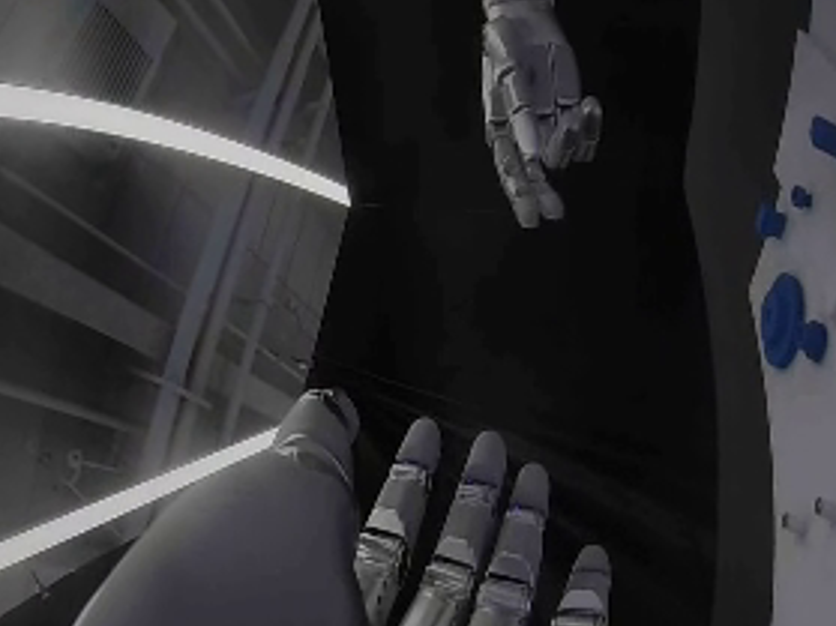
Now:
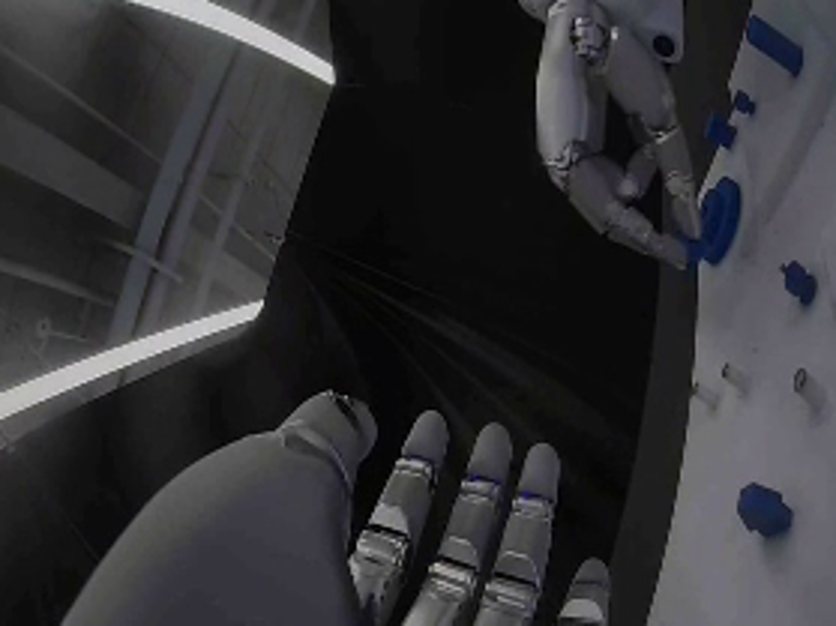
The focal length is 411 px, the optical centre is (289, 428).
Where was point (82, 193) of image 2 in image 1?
[110, 326]
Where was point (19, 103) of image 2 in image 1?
[47, 239]
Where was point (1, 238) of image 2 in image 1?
[32, 371]
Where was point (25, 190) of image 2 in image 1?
[55, 324]
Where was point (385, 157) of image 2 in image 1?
[405, 272]
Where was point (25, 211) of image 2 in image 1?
[55, 345]
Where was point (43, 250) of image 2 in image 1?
[73, 383]
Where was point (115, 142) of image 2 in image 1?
[140, 276]
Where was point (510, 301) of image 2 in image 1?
[544, 400]
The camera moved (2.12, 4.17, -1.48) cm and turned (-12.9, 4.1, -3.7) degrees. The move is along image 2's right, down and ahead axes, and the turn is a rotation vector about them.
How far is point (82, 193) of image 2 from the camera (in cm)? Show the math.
Same point in image 1: (110, 326)
Lens distortion: too large to triangulate
Estimated depth ≈ 208.8 cm
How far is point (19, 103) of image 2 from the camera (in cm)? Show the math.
Same point in image 1: (47, 239)
Lens distortion: too large to triangulate
Estimated depth ≈ 156.4 cm
